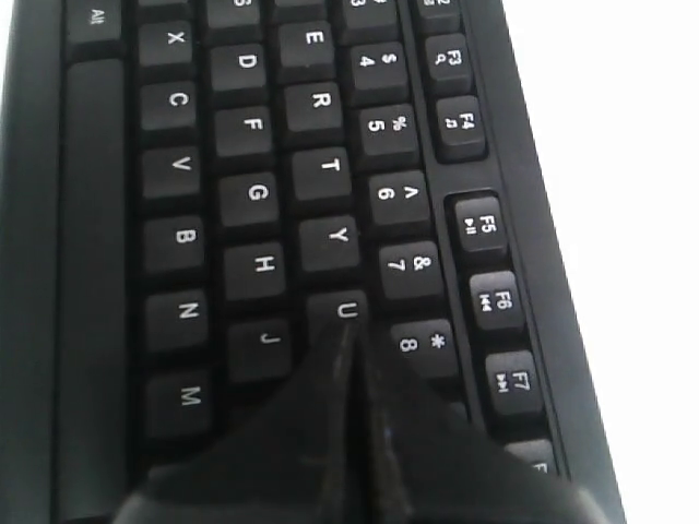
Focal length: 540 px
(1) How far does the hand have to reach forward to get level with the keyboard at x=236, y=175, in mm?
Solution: About 37 mm
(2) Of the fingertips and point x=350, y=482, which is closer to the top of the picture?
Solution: The fingertips
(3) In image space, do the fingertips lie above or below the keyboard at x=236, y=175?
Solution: Below
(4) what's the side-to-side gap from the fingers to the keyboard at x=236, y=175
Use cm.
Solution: Left: 3.0 cm
